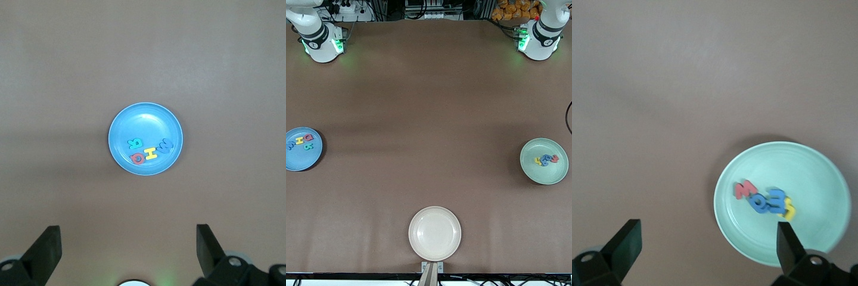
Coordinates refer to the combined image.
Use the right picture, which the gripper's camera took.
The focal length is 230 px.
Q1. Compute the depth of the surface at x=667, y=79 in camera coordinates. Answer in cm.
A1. 37.0 centimetres

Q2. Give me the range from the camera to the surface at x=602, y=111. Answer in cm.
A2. 39.8 centimetres

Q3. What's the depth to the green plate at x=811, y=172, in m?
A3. 0.345 metres

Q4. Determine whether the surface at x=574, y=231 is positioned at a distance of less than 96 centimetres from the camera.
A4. yep

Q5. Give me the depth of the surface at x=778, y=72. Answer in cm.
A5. 33.9 centimetres

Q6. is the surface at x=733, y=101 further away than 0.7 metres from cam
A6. nope

